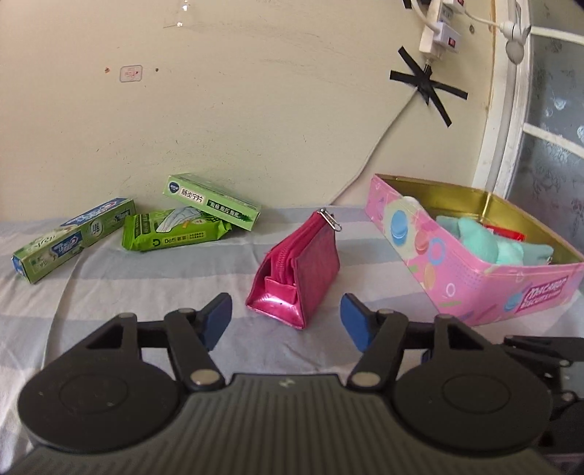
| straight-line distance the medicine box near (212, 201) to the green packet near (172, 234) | 63 millimeters |
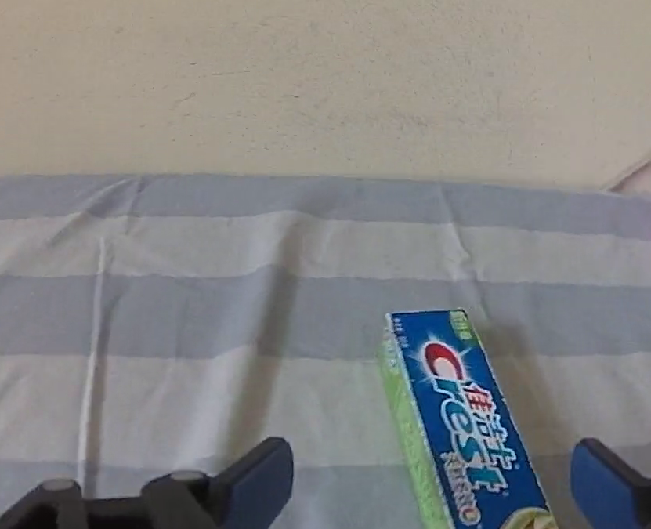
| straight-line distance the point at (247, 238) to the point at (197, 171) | 92 millimeters |
